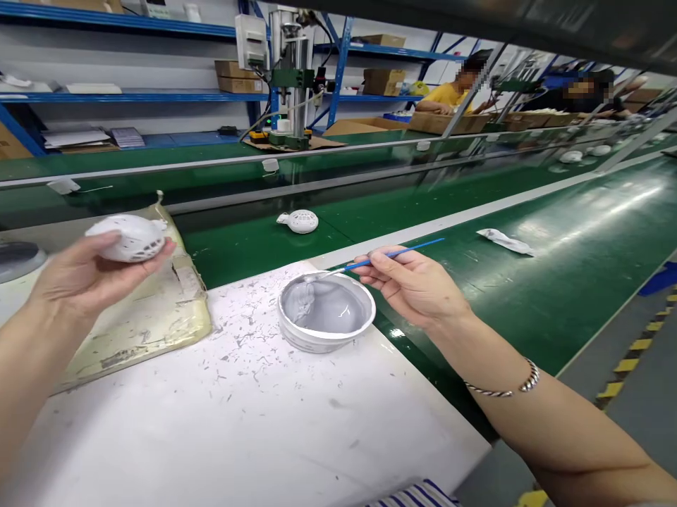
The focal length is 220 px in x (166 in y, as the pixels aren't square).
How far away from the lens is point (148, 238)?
0.618 feet

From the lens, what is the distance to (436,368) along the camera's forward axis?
0.957 ft

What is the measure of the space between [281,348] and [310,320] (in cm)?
8.0

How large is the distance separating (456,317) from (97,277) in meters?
0.332

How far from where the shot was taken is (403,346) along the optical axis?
30.4 cm

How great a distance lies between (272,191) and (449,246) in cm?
44.7

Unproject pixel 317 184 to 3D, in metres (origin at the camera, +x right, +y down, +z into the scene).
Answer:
(-0.062, -0.261, 0.632)

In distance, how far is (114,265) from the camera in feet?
0.618

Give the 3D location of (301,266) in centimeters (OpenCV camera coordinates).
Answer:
(-6.5, 3.0, 37.2)

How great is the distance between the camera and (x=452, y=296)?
0.702 feet

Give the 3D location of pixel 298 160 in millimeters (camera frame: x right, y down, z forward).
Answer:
(-187, -565, 993)

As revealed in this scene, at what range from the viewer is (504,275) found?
0.468 metres

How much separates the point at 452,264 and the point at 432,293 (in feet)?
0.912

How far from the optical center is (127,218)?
0.592 ft

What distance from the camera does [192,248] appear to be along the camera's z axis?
0.377m

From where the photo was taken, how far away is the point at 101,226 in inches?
6.54
